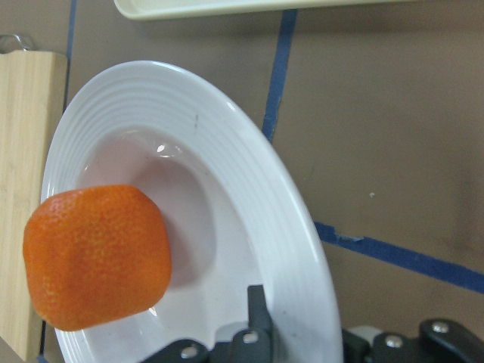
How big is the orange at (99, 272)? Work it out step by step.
True size: about 6.6 cm
Edge pixels: (83, 189), (109, 321)
Size in the image = sqrt((109 - 83)^2 + (321 - 189)^2) = 135 px
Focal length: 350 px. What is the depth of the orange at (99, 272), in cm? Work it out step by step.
Distance from the camera = focal length * true size / size in the image = 350 * 6.6 / 135 = 17.1 cm
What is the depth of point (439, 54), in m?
0.168
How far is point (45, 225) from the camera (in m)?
0.161
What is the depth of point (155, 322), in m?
0.212
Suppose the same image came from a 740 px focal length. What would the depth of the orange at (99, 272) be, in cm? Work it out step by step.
Distance from the camera = focal length * true size / size in the image = 740 * 6.6 / 135 = 36.2 cm
